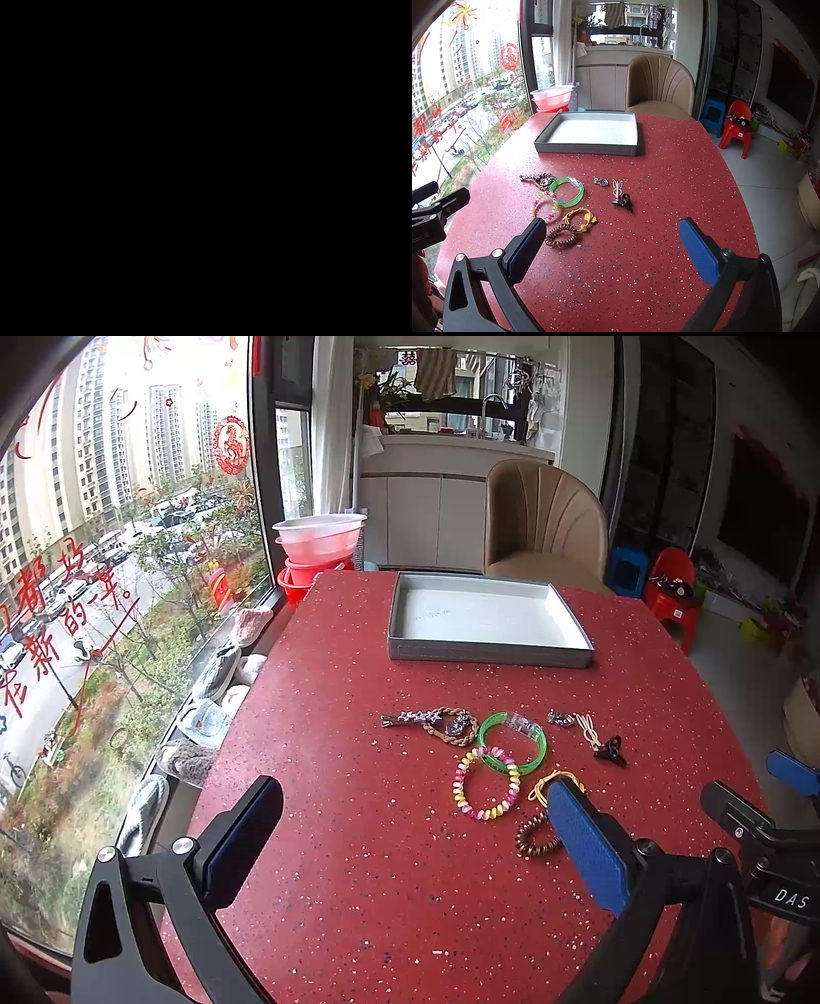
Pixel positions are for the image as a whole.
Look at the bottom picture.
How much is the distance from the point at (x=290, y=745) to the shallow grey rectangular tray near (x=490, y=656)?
10.6 inches
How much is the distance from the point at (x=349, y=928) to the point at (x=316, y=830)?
3.6 inches
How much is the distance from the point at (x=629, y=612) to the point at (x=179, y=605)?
47.8 inches
